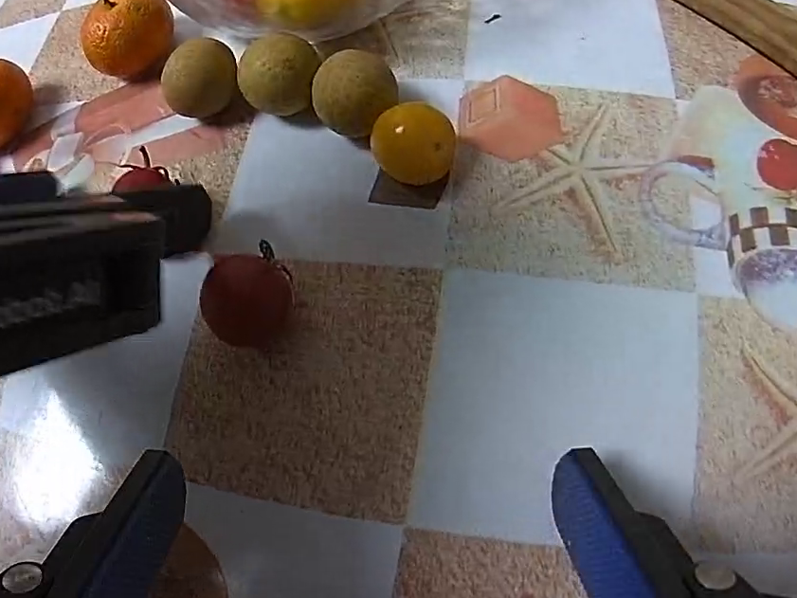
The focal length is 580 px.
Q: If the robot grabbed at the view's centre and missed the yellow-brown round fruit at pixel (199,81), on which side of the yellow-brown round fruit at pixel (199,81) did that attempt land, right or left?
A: right
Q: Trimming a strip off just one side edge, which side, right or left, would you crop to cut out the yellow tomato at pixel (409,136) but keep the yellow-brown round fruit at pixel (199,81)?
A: right
